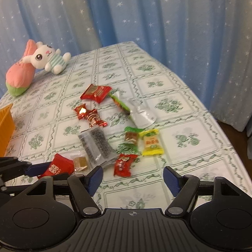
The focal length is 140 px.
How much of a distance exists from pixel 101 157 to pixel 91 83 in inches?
10.34

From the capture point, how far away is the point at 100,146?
21.8 cm

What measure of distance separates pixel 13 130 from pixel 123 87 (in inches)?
13.84

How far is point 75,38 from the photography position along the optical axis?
0.69m

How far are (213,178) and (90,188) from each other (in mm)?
169

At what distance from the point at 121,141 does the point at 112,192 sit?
88 mm

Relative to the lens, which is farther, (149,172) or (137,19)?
(137,19)

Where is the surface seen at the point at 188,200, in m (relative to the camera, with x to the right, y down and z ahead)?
(0.031, 0.037, 0.061)

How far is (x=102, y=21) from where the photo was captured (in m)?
0.62

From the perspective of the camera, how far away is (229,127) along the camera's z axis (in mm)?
1068

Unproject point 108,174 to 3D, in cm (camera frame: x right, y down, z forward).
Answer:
(-2.6, 7.2, 20.6)

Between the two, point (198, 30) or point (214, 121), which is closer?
point (214, 121)

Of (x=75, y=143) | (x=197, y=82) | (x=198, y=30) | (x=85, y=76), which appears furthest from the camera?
(x=197, y=82)

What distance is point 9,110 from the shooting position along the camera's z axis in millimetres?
311

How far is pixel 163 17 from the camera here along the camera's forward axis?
22.77 inches

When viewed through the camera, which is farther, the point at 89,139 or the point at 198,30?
the point at 198,30

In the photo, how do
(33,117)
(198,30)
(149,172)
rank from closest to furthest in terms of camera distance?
1. (149,172)
2. (33,117)
3. (198,30)

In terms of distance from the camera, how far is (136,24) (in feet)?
2.02

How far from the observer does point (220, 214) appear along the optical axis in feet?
0.14

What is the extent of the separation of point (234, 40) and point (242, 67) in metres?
0.20

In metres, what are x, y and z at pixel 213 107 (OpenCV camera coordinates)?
(0.721, -0.163, 1.037)

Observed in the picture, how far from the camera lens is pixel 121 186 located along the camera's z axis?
0.19 m

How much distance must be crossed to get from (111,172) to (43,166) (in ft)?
0.35
